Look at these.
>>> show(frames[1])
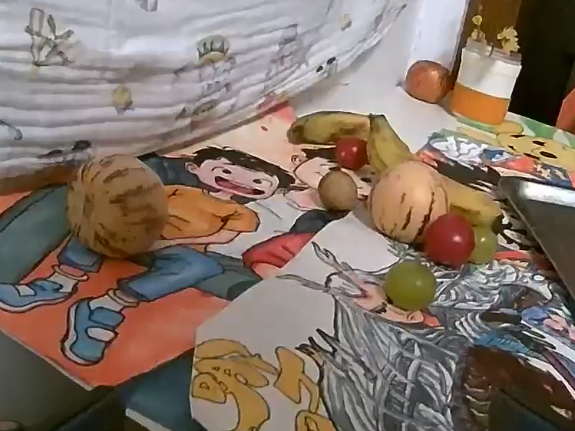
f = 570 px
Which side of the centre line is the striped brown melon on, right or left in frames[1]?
right
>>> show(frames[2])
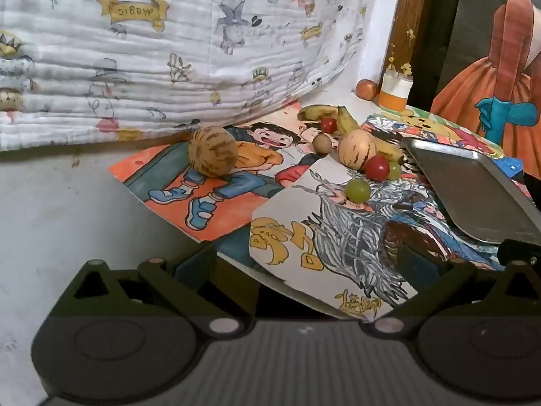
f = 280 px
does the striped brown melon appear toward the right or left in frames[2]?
right
